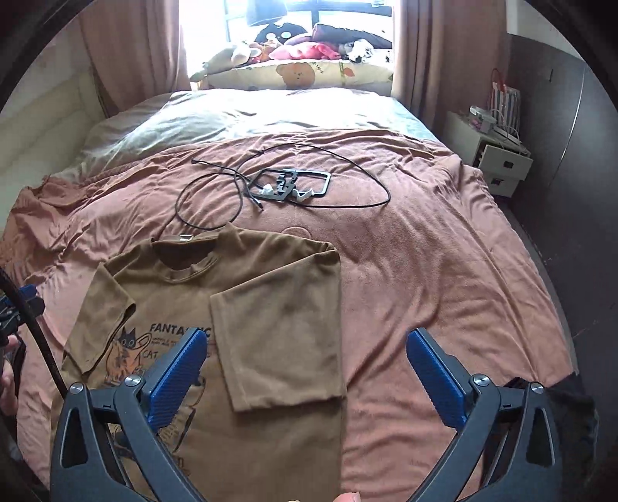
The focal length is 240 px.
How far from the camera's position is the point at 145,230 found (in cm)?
39.2

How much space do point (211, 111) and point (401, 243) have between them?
0.81 meters

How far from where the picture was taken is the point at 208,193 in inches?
17.54

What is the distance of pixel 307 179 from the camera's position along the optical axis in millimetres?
456

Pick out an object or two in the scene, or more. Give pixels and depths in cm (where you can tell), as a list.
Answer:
- T-shirt (270, 309)
- white bedside cabinet (494, 155): 87.3 cm

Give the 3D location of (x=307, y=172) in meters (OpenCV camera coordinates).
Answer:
(-0.001, -0.173, 0.463)

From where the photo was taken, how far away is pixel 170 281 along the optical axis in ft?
1.08

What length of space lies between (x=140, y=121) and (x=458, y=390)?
1.21 m

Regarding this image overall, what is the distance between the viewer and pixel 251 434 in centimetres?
21.1

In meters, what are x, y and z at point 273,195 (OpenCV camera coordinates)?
(-0.062, -0.115, 0.428)

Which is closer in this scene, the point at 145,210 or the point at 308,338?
the point at 308,338

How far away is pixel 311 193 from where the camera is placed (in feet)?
1.38

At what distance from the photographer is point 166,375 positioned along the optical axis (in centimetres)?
7.3

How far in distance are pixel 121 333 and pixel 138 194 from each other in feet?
1.17

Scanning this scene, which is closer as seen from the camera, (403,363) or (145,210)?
(403,363)

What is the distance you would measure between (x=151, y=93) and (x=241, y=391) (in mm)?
1428

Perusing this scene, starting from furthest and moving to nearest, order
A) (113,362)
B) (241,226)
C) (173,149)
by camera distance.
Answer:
(173,149) → (241,226) → (113,362)

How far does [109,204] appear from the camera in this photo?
0.45 meters
